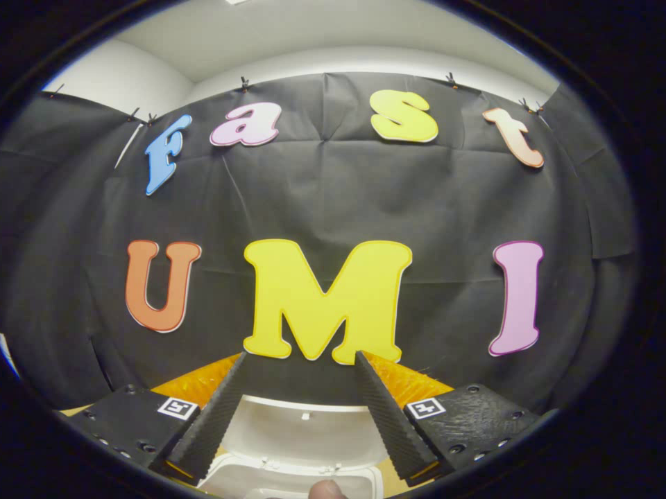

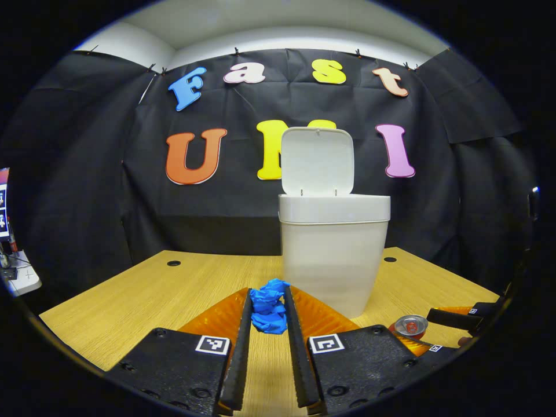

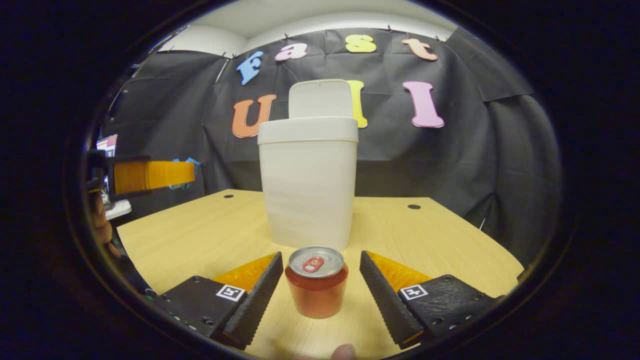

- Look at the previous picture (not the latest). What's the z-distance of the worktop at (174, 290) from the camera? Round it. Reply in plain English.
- Measured from the camera, the worktop at (174, 290) is 42 cm away.
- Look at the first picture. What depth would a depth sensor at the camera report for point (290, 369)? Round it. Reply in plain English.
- From where the picture was taken, point (290, 369) is about 42 cm away.
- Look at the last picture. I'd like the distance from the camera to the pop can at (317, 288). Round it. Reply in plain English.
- The distance from the camera to the pop can at (317, 288) comes out to 12 cm.
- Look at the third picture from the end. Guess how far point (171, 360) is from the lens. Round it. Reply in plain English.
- The distance between the lens and point (171, 360) is 42 cm.
